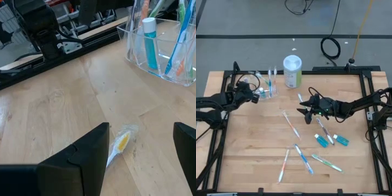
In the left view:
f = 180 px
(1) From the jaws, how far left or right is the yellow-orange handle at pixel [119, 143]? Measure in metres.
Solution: left 0.017 metres
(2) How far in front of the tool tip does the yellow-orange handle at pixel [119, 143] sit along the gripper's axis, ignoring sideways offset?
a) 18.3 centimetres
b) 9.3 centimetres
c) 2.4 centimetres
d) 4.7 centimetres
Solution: b) 9.3 centimetres
